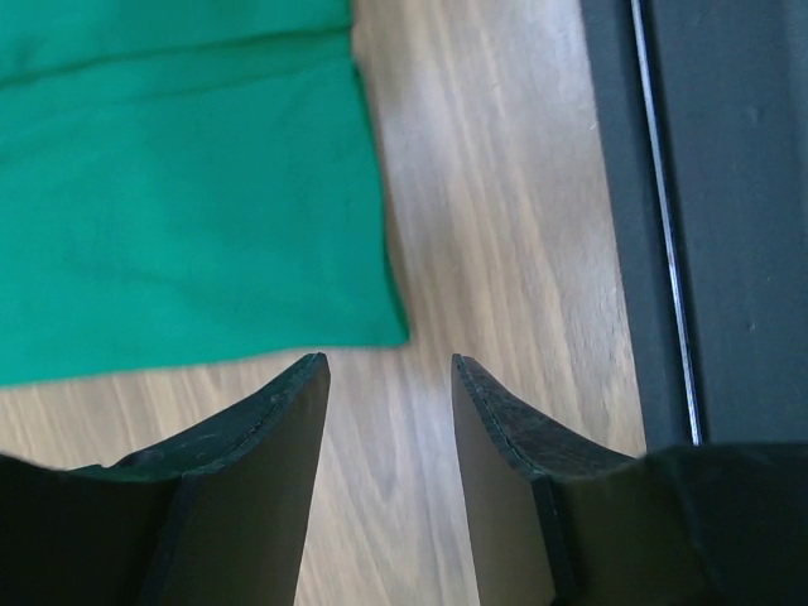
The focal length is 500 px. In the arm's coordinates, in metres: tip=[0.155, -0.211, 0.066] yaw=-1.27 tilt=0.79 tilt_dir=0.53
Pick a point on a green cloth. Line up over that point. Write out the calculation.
Green cloth: at (192, 205)
Going straight down, the gripper lands at: (424, 332)
Error right in the image ~ -0.100 m
Error up in the image ~ 0.054 m
Image right, in the arm's axes = (cos(yaw), sin(yaw)) = (cos(-1.27), sin(-1.27)) = (0.296, -0.955)
Image up, in the arm's axes = (-sin(yaw), cos(yaw)) = (0.955, 0.296)
Move = error right * image right + error up * image up = -0.100 * (0.296, -0.955) + 0.054 * (0.955, 0.296) = (0.022, 0.111) m
New position = tip + move = (0.155, -0.211) + (0.022, 0.111) = (0.177, -0.100) m
Length of the move = sqrt(0.022**2 + 0.111**2) = 0.113 m
Already lined up (within 0.02 m)? 0.113 >= 0.02, so no
